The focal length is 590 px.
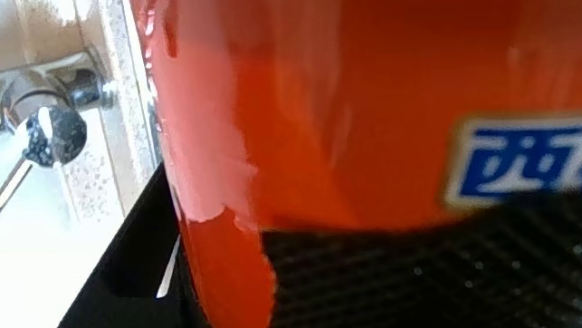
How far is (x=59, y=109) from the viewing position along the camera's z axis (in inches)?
15.36

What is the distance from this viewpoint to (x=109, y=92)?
1.452ft

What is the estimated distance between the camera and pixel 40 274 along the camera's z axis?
1.886 feet

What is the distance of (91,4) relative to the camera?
1.421 ft

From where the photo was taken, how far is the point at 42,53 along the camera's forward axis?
1.522ft

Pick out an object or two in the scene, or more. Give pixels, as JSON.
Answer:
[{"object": "orange label", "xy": [397, 45]}]
